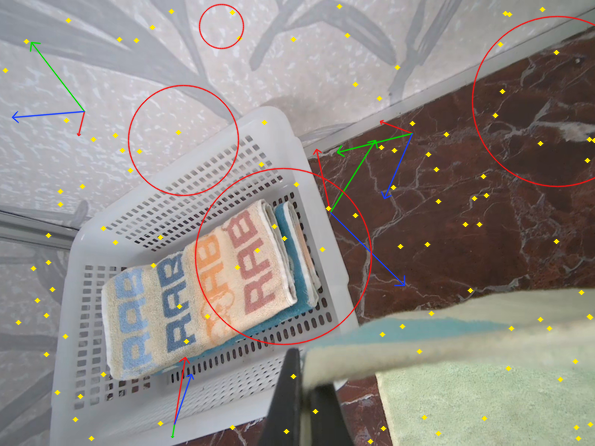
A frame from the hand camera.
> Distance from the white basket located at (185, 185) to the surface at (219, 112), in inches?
3.9 inches
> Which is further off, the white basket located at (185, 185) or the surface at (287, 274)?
the white basket located at (185, 185)
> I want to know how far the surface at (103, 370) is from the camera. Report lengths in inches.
12.9 inches
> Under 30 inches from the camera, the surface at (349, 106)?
yes
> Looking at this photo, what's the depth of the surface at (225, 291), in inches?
12.6 inches
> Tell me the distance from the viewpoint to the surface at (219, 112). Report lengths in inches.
12.7 inches
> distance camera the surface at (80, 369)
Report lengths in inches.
12.3 inches
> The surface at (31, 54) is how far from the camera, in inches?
9.2 inches
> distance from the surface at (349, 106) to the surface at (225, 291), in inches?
11.2 inches
